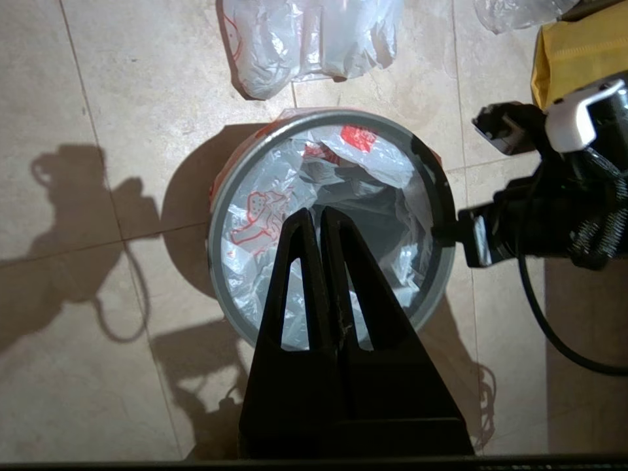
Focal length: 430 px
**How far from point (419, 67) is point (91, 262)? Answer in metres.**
0.619 metres

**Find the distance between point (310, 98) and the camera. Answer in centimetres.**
69.8 centimetres

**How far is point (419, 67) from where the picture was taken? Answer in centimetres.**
72.6 centimetres

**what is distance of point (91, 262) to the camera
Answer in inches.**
25.0 inches

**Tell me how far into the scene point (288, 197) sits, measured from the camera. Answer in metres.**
0.440 metres

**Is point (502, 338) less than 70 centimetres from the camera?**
no

